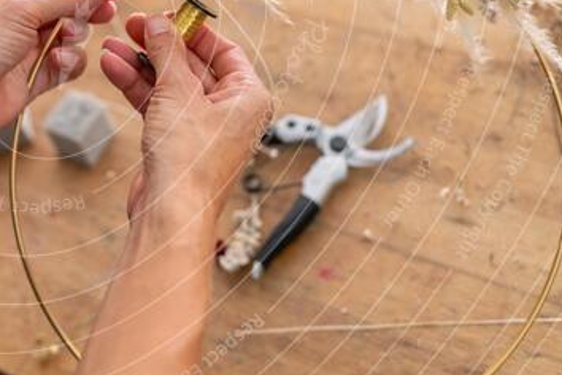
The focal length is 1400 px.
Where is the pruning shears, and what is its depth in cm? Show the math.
Location: (326, 169)
Endpoints: (251, 277), (380, 96)
Apparent size = √((380 − 251)² + (277 − 96)²) = 222 px
Physical size ≈ 13.4 cm
Distance = focal length × physical size ÷ apparent size = 1400 × 13.4 ÷ 222 = 84.5 cm
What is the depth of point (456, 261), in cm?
82.0
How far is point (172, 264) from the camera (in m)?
0.728
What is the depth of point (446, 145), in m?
0.856
